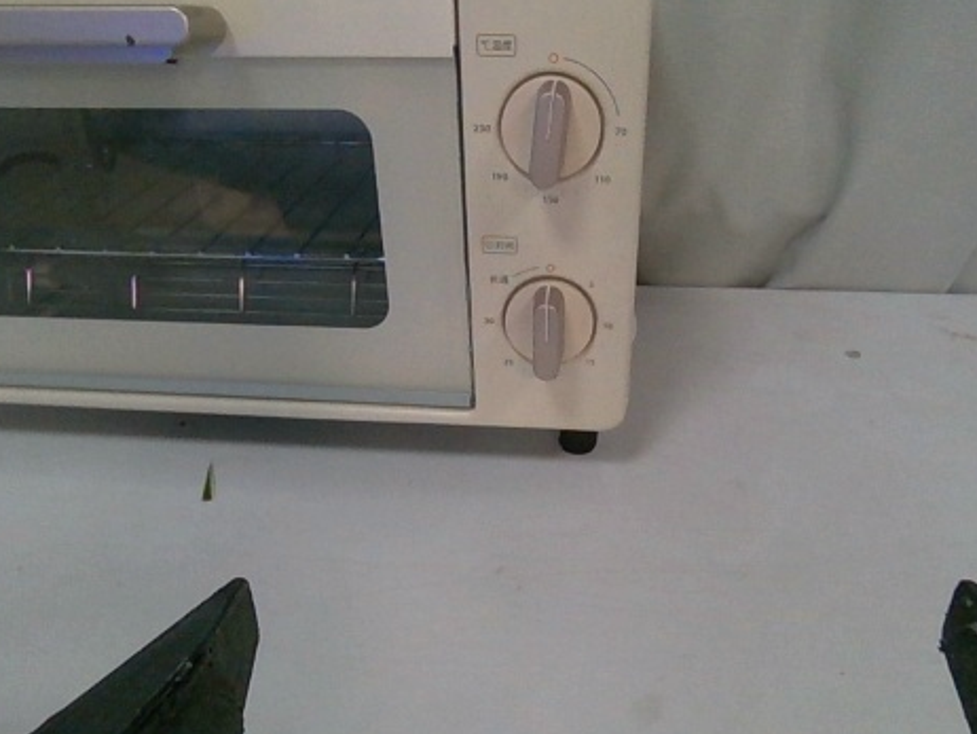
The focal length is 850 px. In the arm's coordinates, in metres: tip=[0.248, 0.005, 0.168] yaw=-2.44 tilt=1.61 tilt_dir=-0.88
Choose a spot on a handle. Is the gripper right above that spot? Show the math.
Handle: pixel (17, 32)
Going straight down, the gripper lands: below the picture
Gap right in the picture ≈ -0.172 m
Gap up in the picture ≈ 0.226 m
Picture right, in the arm's axes = (cos(yaw), sin(yaw)) = (cos(-2.44), sin(-2.44)) = (-0.764, -0.645)
Picture up, in the arm's axes = (-sin(yaw), cos(yaw)) = (0.645, -0.764)
Move = gap right × picture right + gap up × picture up = -0.172 × (-0.764, -0.645) + 0.226 × (0.645, -0.764) = (0.277, -0.062) m
Goal = tip + move = (0.248, 0.005) + (0.277, -0.062) = (0.525, -0.057) m
Distance to move = √(0.277² + (-0.062)²) = 0.284 m
Lined up (within 0.02 m)? 0.284 ≥ 0.02, so no
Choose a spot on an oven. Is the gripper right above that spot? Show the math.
Oven: pixel (428, 350)
Going straight down, the gripper lands: below the picture
Gap right in the picture ≈ -0.045 m
Gap up in the picture ≈ 0.240 m
Picture right, in the arm's axes = (cos(yaw), sin(yaw)) = (cos(-2.44), sin(-2.44)) = (-0.764, -0.645)
Picture up, in the arm's axes = (-sin(yaw), cos(yaw)) = (0.645, -0.764)
Move = gap right × picture right + gap up × picture up = -0.045 × (-0.764, -0.645) + 0.240 × (0.645, -0.764) = (0.189, -0.154) m
Goal = tip + move = (0.248, 0.005) + (0.189, -0.154) = (0.437, -0.149) m
Distance to move = √(0.189² + (-0.154)²) = 0.244 m
Lined up (within 0.02 m)? 0.244 ≥ 0.02, so no
